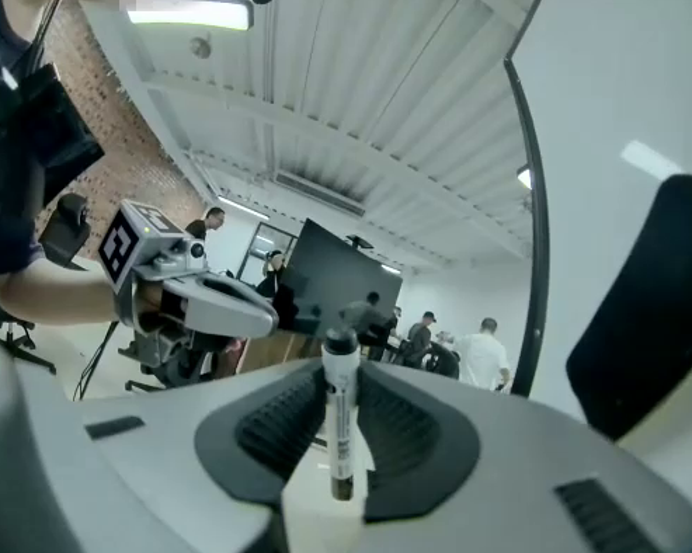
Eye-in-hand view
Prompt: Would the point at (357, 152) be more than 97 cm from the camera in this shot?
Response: Yes.

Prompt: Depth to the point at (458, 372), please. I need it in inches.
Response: Around 28.0 in.

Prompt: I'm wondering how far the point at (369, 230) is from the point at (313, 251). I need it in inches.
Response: Around 108.5 in.

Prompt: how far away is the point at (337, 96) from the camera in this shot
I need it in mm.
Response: Around 1512 mm.

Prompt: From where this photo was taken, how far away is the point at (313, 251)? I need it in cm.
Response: Around 133.8 cm.

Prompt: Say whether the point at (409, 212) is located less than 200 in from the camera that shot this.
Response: Yes.

